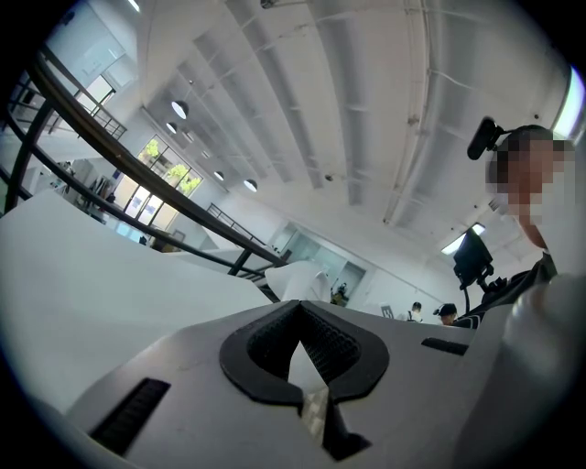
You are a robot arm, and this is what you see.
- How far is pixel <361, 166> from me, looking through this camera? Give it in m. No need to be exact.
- 3.29 m.
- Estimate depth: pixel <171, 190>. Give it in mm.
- 531 mm.
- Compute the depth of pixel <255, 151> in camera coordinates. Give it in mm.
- 5237 mm.
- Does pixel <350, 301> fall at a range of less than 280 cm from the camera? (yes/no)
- No.
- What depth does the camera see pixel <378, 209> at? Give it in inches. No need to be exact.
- 163 in.
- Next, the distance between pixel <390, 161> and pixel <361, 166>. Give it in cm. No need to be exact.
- 84 cm.
